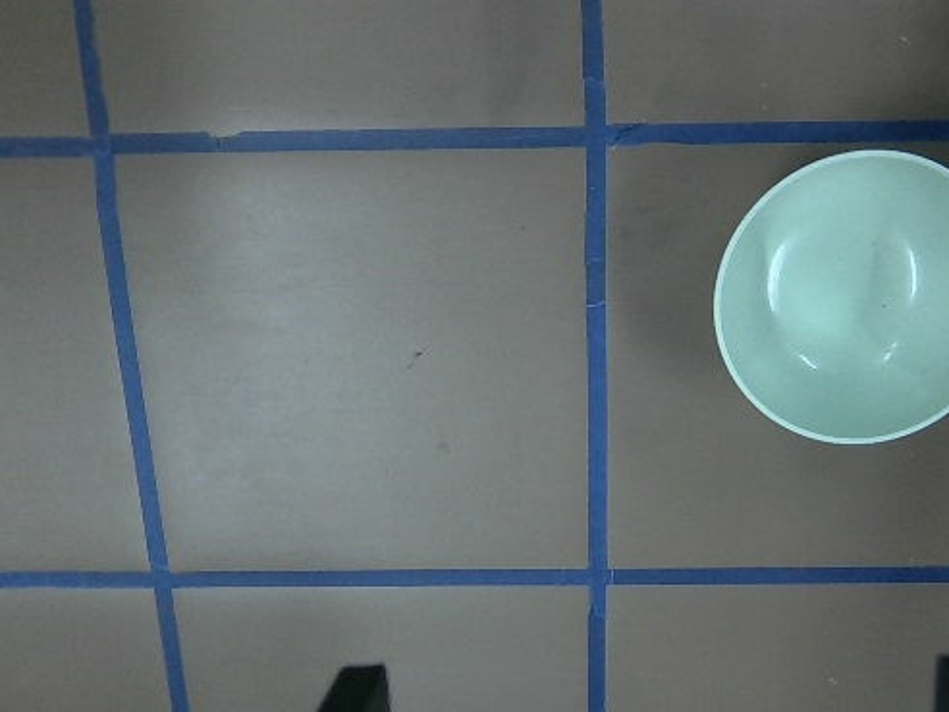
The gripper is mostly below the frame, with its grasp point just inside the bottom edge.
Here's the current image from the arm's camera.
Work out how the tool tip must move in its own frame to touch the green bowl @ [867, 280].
right 12.7 centimetres; up 6.3 centimetres; forward 30.4 centimetres
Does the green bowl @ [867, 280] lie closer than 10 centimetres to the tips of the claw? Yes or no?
no
